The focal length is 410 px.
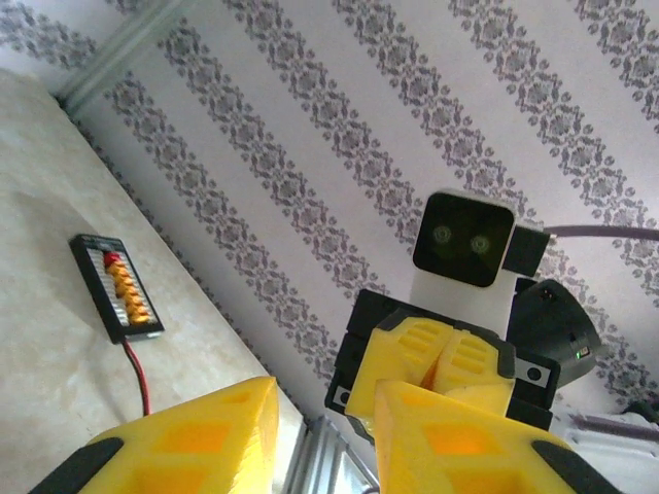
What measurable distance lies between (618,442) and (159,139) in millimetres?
750

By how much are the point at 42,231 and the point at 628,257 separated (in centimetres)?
82.6

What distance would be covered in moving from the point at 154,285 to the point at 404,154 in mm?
432

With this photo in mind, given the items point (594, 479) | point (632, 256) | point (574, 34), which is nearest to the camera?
point (594, 479)

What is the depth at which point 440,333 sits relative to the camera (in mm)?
166

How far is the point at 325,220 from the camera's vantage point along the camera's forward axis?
69.6 cm

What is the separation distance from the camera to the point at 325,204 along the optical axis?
2.270 feet

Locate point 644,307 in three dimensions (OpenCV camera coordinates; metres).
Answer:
(0.517, 0.091, 0.644)

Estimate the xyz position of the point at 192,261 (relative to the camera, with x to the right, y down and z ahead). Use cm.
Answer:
(-24.0, 2.1, 74.3)

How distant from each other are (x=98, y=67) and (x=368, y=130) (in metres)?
0.470

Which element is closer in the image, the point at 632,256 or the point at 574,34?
the point at 574,34

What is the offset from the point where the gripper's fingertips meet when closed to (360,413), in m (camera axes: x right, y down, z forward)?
(0.012, 0.022, 0.047)

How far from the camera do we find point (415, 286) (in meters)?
0.214

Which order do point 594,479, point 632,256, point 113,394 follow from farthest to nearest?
point 632,256 > point 113,394 > point 594,479

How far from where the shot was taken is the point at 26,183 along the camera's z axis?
481mm

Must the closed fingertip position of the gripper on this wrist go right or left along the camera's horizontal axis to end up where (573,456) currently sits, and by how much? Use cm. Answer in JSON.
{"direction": "right", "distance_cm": 3.7}

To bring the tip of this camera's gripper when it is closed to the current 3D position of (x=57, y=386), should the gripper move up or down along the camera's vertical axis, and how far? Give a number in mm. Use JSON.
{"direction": "down", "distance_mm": 89}

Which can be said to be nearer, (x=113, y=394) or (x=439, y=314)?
(x=439, y=314)

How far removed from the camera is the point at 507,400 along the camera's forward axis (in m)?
0.134

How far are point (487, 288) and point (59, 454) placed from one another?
0.359 metres

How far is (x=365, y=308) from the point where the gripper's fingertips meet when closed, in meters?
0.117

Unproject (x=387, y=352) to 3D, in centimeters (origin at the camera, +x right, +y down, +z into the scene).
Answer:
(2.3, 3.6, 14.1)

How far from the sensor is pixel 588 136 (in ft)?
2.016

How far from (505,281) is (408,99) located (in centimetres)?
51.8

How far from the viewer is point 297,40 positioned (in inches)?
25.67

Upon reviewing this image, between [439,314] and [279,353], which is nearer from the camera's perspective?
[439,314]

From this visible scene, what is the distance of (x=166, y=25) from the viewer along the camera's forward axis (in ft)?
2.204
